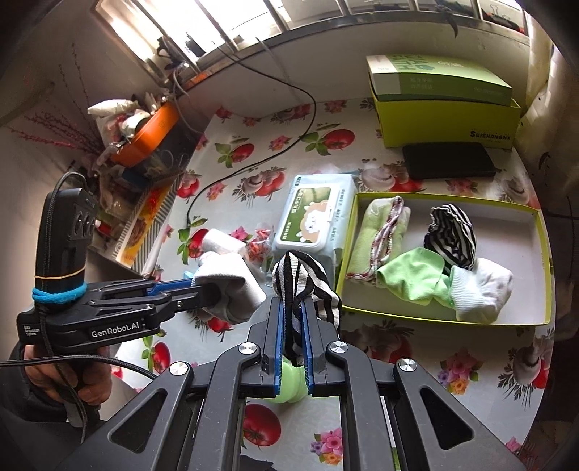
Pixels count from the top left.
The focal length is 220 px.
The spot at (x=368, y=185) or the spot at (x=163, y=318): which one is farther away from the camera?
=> the spot at (x=368, y=185)
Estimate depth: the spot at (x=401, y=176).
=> 30.4 cm
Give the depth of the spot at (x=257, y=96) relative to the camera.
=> 49.2 cm
